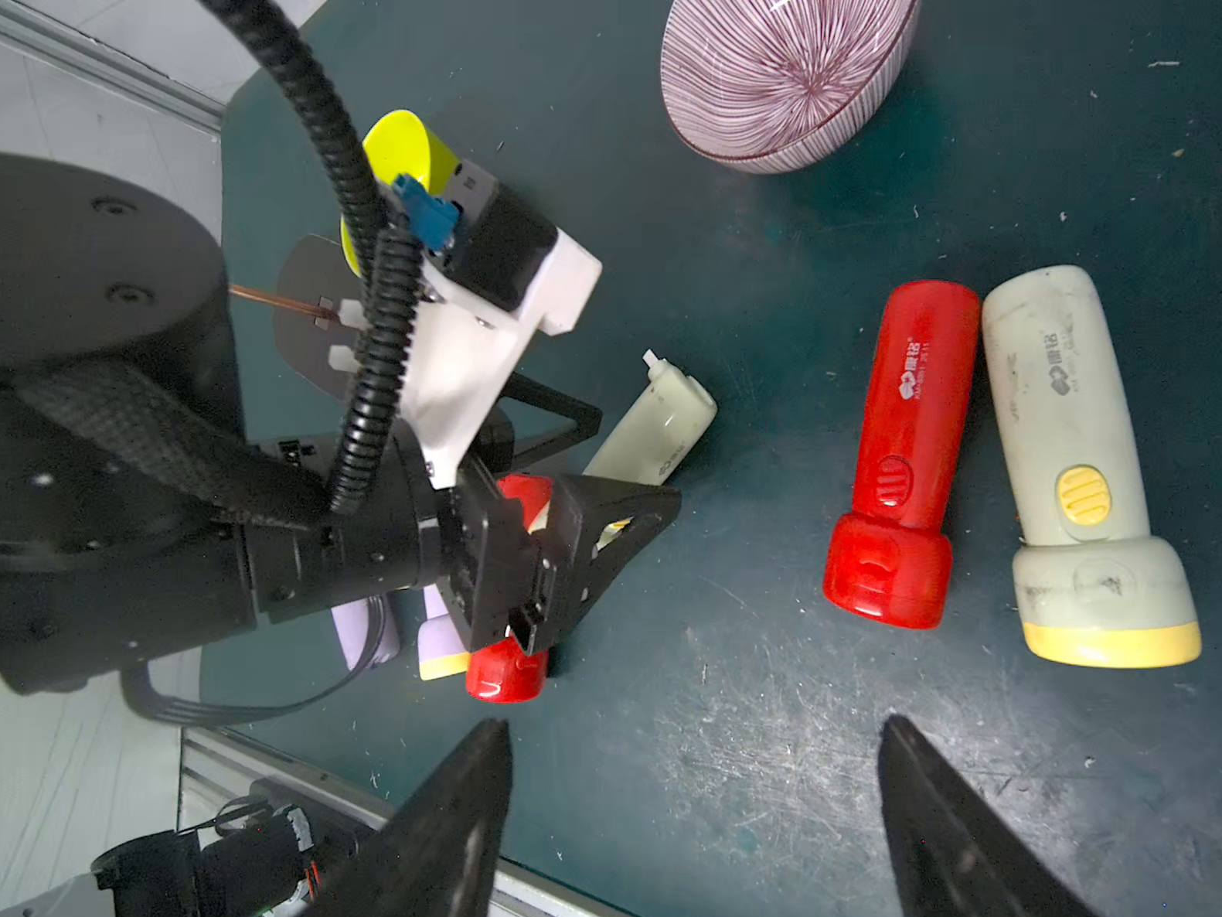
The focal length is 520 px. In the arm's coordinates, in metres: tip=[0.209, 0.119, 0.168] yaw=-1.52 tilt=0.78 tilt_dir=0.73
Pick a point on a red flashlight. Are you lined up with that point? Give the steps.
Red flashlight: pixel (900, 458)
Spot straight below the gripper: (878, 617)
Offset right in the image ~ 0.018 m
Offset up in the image ~ 0.061 m
Image right, in the arm's axes = (cos(yaw), sin(yaw)) = (cos(-1.52), sin(-1.52)) = (0.051, -0.999)
Image up, in the arm's axes = (-sin(yaw), cos(yaw)) = (0.999, 0.051)
Move = offset right * image right + offset up * image up = 0.018 * (0.051, -0.999) + 0.061 * (0.999, 0.051) = (0.062, -0.015) m
Target = tip + move = (0.209, 0.119) + (0.062, -0.015) = (0.271, 0.104) m
Length of the move = sqrt(0.062**2 + (-0.015)**2) = 0.064 m
Lined up (within 0.02 m)? 0.064 >= 0.02, so no
